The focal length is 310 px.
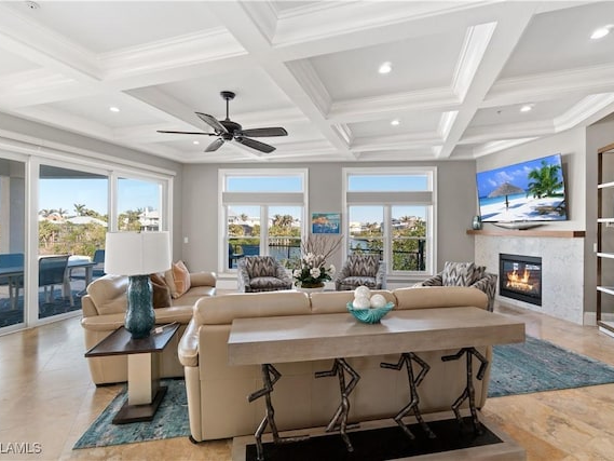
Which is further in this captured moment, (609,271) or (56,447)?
(609,271)

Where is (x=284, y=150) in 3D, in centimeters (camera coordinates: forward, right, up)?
(614, -44, 156)

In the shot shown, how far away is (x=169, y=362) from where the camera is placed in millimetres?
2866

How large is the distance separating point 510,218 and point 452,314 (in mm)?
4282

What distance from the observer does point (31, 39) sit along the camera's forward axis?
251 cm

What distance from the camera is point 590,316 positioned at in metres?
4.40

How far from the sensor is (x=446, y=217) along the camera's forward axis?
6.61 m

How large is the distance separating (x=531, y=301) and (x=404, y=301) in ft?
14.1

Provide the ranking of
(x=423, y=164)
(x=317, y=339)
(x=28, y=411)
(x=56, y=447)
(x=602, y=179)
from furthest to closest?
(x=423, y=164), (x=602, y=179), (x=28, y=411), (x=56, y=447), (x=317, y=339)

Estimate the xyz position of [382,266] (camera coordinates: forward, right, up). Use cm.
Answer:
(565, 137, -64)

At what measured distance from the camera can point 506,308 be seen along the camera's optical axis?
5.42 meters

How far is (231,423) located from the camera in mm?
2020

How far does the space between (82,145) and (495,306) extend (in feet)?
24.3

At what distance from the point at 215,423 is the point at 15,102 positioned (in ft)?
13.4

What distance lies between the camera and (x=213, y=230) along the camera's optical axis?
707 centimetres

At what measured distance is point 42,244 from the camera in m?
4.59

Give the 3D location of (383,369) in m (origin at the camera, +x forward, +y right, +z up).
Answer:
(2.13, 0.52, -0.95)

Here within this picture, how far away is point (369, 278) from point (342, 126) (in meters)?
2.62

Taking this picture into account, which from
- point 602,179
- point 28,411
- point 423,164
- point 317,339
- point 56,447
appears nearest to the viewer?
point 317,339

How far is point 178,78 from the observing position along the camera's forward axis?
295cm

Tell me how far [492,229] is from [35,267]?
7.51 meters

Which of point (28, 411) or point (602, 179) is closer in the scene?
point (28, 411)

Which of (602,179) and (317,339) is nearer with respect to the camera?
(317,339)
